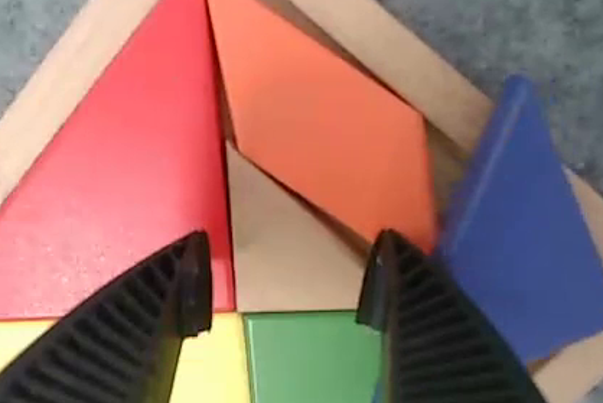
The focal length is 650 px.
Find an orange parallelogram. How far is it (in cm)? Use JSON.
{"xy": [315, 123], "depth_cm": 13.2}
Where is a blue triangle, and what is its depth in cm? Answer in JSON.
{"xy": [522, 237], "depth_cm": 12.4}
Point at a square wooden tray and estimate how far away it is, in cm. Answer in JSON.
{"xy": [62, 71], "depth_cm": 13.9}
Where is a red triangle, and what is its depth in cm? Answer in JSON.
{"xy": [120, 168], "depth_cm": 14.0}
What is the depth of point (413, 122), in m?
0.13
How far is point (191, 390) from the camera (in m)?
0.15
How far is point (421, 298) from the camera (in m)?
0.11
